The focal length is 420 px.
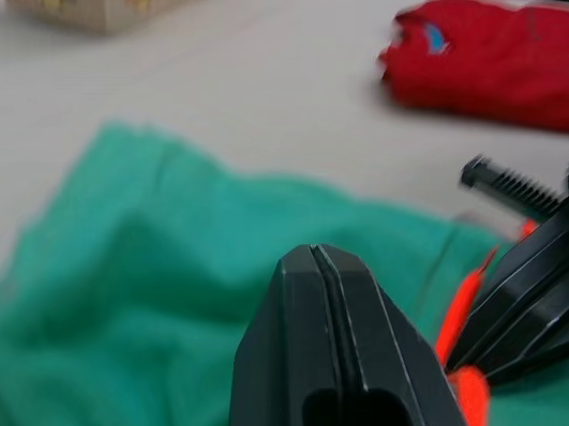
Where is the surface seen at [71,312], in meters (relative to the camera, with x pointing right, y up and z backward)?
(-0.051, -0.023, -0.097)

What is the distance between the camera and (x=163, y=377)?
9.1cm

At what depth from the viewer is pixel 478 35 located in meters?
0.359

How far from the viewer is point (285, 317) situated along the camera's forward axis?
6.4cm

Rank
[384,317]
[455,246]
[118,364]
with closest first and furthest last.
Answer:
[384,317], [118,364], [455,246]

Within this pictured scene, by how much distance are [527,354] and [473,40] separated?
1.030ft

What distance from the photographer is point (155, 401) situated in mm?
87

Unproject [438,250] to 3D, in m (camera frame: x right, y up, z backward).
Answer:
(0.050, -0.012, -0.139)

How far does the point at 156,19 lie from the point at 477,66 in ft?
1.024

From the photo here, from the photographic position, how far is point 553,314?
0.369 feet

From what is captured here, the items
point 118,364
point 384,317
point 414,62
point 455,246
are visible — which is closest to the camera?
point 384,317

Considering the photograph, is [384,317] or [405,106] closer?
[384,317]

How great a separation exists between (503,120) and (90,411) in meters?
0.290

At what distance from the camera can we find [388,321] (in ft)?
0.218

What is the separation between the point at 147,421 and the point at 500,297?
95 millimetres

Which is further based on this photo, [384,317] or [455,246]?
[455,246]

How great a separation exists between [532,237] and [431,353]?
87mm

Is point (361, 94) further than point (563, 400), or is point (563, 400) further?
point (361, 94)

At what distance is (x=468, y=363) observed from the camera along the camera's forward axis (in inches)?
4.34

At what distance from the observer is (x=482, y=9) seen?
405mm

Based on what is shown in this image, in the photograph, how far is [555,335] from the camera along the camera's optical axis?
0.365 feet

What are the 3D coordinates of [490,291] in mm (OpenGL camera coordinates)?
(56, -22, -117)

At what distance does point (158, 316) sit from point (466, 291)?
8.6 centimetres
